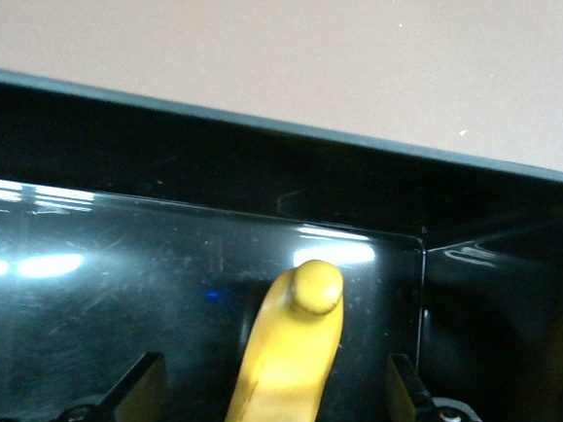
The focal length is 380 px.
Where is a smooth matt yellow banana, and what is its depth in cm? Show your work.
Position in the image: (283, 374)
Endpoints: (243, 356), (325, 380)
Size in pixels = sqrt((325 - 243)^2 + (380 - 356)^2) = 85 px
Physical size: about 3.6 cm
Depth = focal length * physical size / size in pixels = 380 * 3.6 / 85 = 16.1 cm
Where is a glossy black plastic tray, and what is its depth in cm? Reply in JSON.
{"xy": [492, 282], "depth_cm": 17.0}
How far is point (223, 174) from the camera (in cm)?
15.1
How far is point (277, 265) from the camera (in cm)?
20.4
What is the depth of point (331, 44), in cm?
22.7
